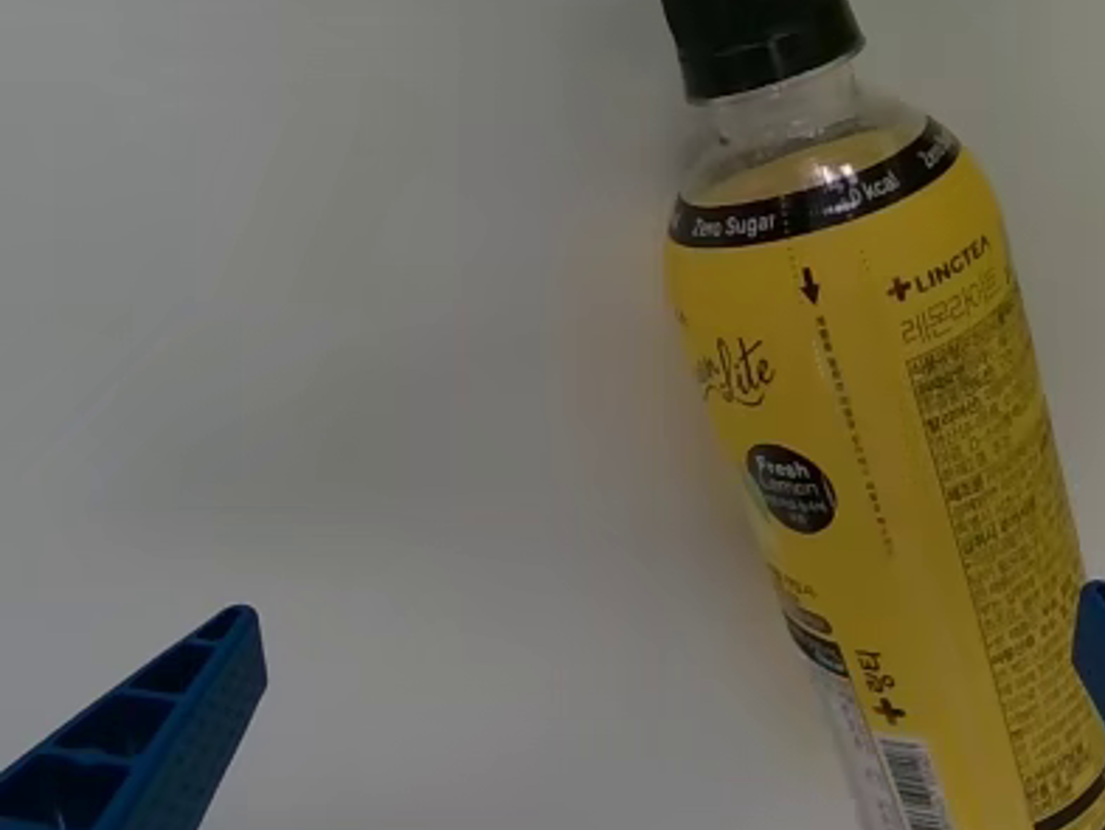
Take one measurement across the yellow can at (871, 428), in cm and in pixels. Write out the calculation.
Actual span ≈ 5.8 cm
Edges: (735, 470), (1039, 378)
Span in pixels = √((1039 − 735)² + (470 − 378)²) = 318 px
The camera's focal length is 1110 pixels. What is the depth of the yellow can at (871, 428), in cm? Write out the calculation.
Depth = focal length × actual span ÷ span in pixels = 1110 × 5.8 ÷ 318 = 20.2 cm
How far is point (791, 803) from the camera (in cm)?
28.4
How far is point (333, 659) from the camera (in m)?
0.229
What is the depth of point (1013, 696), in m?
0.211
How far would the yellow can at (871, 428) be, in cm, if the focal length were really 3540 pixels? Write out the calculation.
Depth = focal length × actual span ÷ span in pixels = 3540 × 5.8 ÷ 318 = 64.6 cm
